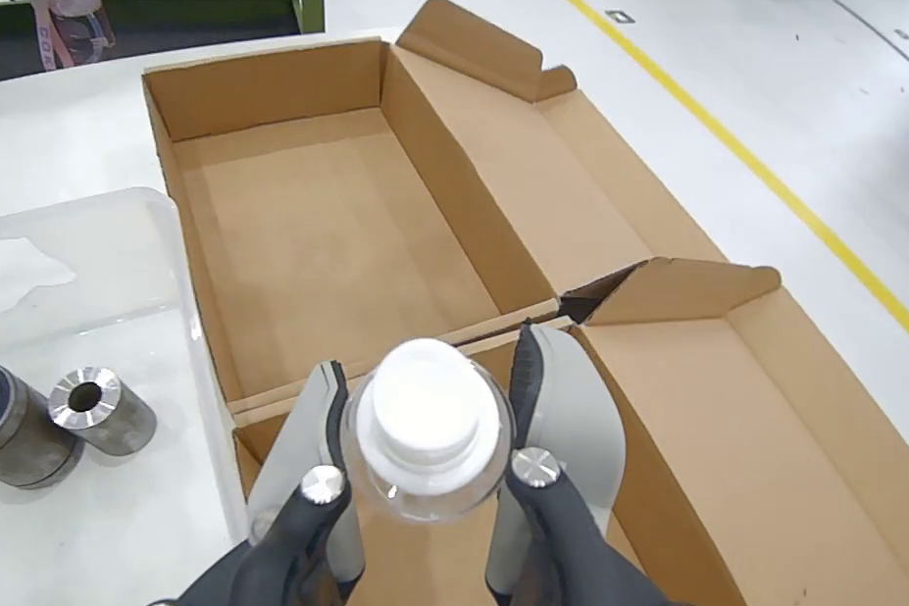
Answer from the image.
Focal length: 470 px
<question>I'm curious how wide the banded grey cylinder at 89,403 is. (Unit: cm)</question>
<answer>~3.8 cm</answer>
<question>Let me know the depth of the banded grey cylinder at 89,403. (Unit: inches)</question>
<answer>~10.5 in</answer>
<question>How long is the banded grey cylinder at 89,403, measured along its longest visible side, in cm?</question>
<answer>~5.9 cm</answer>
